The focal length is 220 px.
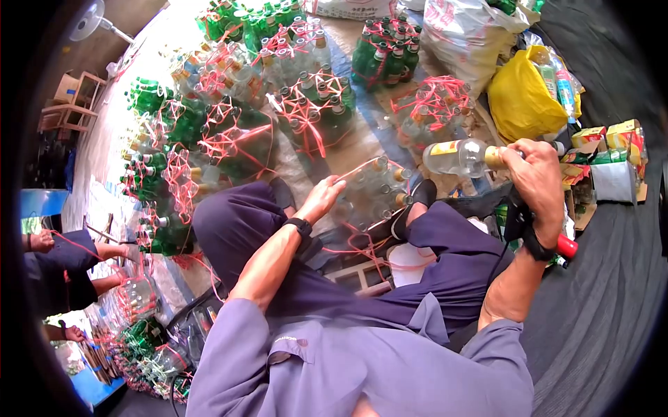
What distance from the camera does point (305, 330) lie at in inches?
12.13

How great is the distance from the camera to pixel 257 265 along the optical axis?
321 mm

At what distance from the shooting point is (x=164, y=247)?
62.6 centimetres

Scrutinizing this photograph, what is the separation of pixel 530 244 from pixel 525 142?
0.137m

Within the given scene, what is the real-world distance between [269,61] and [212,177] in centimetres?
44.8

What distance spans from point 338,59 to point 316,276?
2.741ft

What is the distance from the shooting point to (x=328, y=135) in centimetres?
68.7

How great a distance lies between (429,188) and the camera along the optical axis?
0.763 meters

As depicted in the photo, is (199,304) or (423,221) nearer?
(423,221)

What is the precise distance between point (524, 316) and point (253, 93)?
99.9cm

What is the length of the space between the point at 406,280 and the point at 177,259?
3.428ft

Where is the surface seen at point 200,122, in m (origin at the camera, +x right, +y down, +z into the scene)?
(-0.536, -0.313, 0.596)

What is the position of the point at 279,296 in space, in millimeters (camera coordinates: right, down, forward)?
(-146, 186, 413)

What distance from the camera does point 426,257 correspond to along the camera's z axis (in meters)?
0.762

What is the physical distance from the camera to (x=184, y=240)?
2.277ft

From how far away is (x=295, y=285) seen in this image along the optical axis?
16.92 inches

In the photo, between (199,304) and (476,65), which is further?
(199,304)

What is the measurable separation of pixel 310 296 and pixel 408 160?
1.963 ft

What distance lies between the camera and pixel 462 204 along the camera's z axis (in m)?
0.757

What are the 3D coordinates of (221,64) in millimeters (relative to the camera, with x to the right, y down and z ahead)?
(-449, -513, 530)
